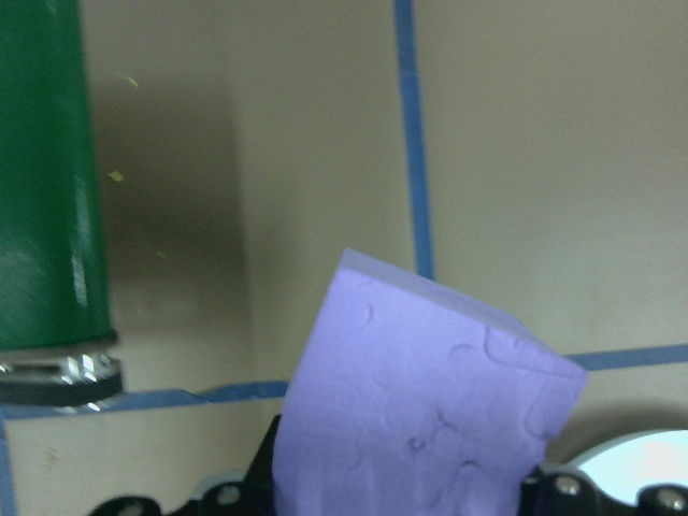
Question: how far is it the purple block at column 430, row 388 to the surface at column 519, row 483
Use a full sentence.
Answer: The 3D distance between the purple block at column 430, row 388 and the surface at column 519, row 483 comes to 3.0 cm.

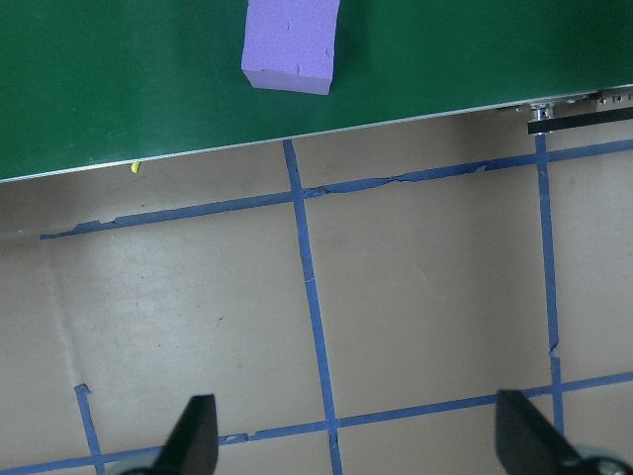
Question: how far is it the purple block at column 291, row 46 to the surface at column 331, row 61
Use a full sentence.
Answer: The 3D distance between the purple block at column 291, row 46 and the surface at column 331, row 61 comes to 2.9 cm.

